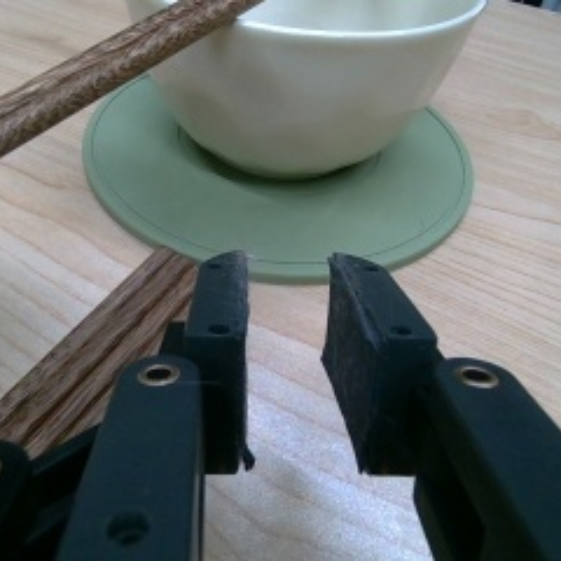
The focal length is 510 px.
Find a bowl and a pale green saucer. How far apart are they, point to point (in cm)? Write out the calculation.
Bowl: at (293, 92), depth ≈ 14.7 cm
Pale green saucer: at (377, 211), depth ≈ 18.9 cm
Offset in the image plane ≈ 4.5 cm
Depth offset = 18.9 - 14.7 = 4.2 cm
Straight-line distance = √(offset in the image plane² + depth offset²) = √(4.5² + 4.2²) = 6.2 cm
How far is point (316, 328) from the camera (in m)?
0.15
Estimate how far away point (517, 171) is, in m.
0.22
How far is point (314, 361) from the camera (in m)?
0.15
